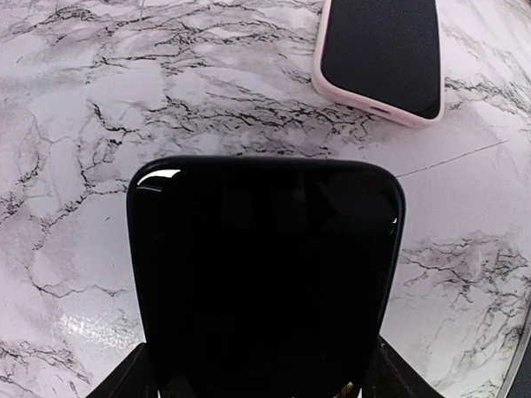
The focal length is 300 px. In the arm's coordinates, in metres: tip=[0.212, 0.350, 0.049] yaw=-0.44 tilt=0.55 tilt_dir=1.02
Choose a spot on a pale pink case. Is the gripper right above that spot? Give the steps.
Pale pink case: pixel (382, 54)
Going straight down, the gripper lands at: (259, 359)
Gap right in the image ≈ 0.070 m
Gap up in the image ≈ 0.133 m
Image right, in the arm's axes = (cos(yaw), sin(yaw)) = (cos(-0.44), sin(-0.44)) = (0.905, -0.426)
Image up, in the arm's axes = (-sin(yaw), cos(yaw)) = (0.426, 0.905)
Move = gap right × image right + gap up × image up = 0.070 × (0.905, -0.426) + 0.133 × (0.426, 0.905) = (0.120, 0.091) m
Target = tip + move = (0.212, 0.350) + (0.120, 0.091) = (0.332, 0.441) m
Distance to move = √(0.120² + 0.091²) = 0.151 m
Lined up (within 0.02 m)? 0.151 ≥ 0.02, so no
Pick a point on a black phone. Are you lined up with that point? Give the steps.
Black phone: pixel (262, 278)
Going straight down, the gripper lands at: (259, 359)
Gap right in the image ≈ 0.000 m
Gap up in the image ≈ 0.031 m
Image right, in the arm's axes = (cos(yaw), sin(yaw)) = (cos(-0.44), sin(-0.44)) = (0.905, -0.426)
Image up, in the arm's axes = (-sin(yaw), cos(yaw)) = (0.426, 0.905)
Move = gap right × image right + gap up × image up = 0.000 × (0.905, -0.426) + 0.031 × (0.426, 0.905) = (0.013, 0.028) m
Target = tip + move = (0.212, 0.350) + (0.013, 0.028) = (0.225, 0.378) m
Distance to move = √(0.013² + 0.028²) = 0.031 m
Lined up (within 0.02 m)? 0.031 ≥ 0.02, so no
